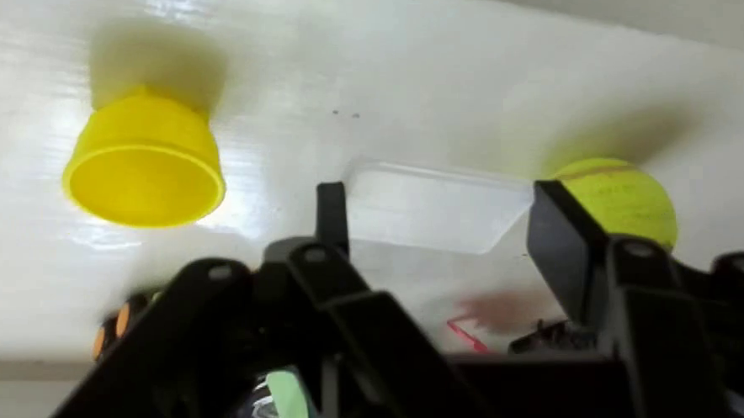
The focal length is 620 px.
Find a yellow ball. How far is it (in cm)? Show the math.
Location: (616, 200)
Edge pixels: (584, 159), (672, 247)
Size in pixels = √((672 - 584)² + (247 - 159)²) = 124 px
True size ≈ 5.4 cm
Distance = focal length · true size / size in pixels = 620 · 5.4 / 124 = 27.0 cm
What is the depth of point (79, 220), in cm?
31.1
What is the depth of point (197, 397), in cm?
9.9
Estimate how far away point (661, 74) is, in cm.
25.7
